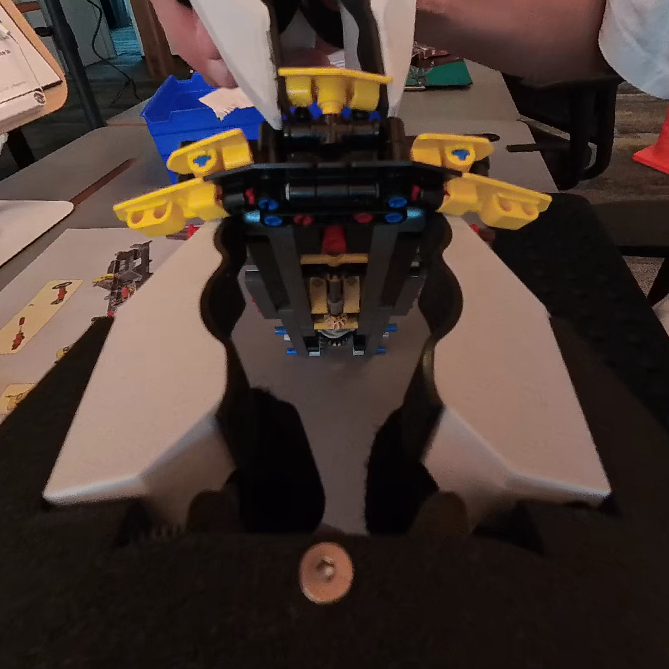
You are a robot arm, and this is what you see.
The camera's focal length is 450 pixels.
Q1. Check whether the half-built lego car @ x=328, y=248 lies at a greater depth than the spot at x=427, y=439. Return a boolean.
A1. True

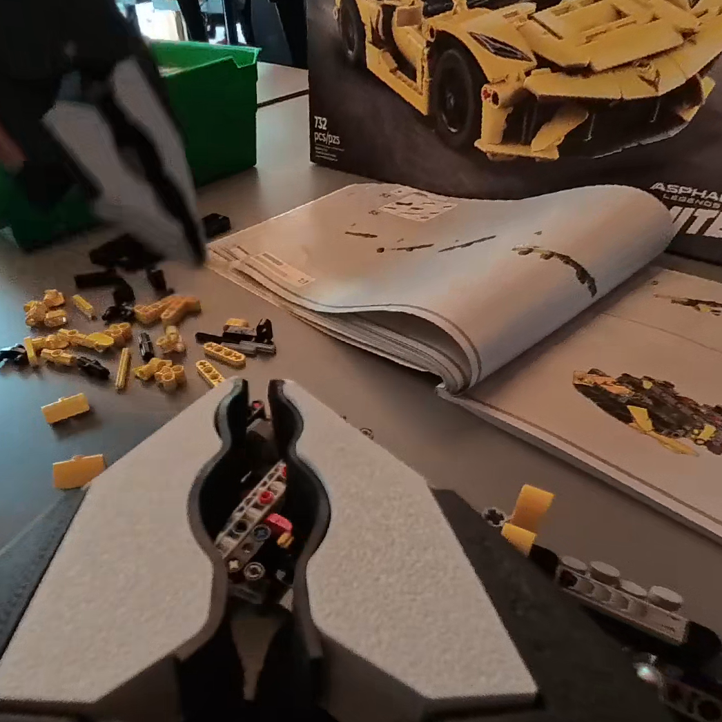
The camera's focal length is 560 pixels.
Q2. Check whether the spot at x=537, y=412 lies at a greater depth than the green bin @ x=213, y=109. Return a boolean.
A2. False

